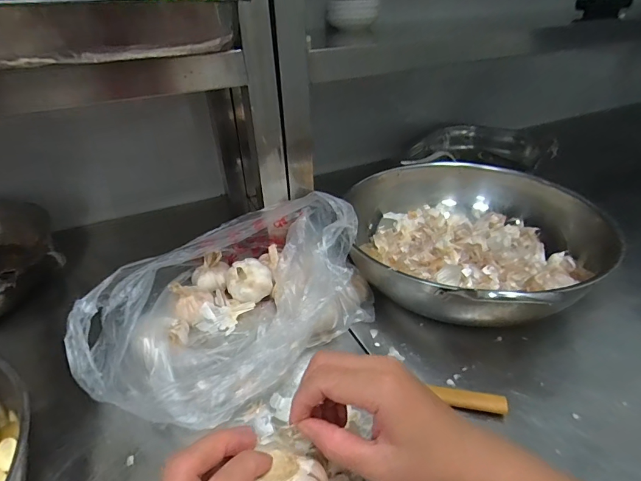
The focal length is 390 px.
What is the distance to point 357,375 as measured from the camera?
242 millimetres

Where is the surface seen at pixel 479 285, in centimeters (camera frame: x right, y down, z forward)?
(19.4, 5.4, 46.9)

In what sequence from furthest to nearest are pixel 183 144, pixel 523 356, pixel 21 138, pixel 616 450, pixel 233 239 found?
pixel 183 144 → pixel 21 138 → pixel 233 239 → pixel 523 356 → pixel 616 450

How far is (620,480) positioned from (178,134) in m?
1.124

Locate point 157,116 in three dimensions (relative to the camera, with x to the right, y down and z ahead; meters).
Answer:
(-0.446, -0.339, 1.055)

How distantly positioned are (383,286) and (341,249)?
0.077 meters

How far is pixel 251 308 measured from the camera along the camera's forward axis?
19.91 inches

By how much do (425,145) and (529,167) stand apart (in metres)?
0.252

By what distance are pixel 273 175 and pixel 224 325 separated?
0.215 metres

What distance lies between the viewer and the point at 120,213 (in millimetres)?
1080

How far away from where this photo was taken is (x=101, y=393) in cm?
37.7

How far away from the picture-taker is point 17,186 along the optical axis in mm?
944

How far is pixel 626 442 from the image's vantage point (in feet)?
1.153

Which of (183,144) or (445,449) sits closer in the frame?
(445,449)

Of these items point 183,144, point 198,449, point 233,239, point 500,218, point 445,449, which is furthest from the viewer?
point 183,144

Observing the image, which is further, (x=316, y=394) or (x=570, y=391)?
(x=570, y=391)

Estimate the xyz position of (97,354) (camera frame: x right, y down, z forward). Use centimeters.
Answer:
(-23.9, 12.2, 41.3)

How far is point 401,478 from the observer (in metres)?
0.232

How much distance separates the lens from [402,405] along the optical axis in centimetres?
23.9

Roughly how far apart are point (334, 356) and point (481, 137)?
0.970 meters

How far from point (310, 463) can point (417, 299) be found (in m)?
0.270

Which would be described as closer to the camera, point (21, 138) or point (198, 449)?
point (198, 449)

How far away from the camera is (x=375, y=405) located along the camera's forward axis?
9.27 inches
